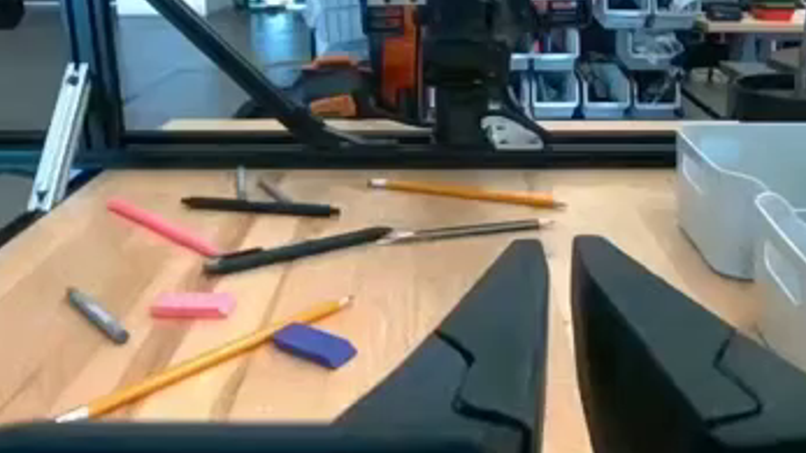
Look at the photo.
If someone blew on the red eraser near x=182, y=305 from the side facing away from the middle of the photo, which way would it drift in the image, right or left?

right

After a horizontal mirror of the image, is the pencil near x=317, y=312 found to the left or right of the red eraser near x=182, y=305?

left

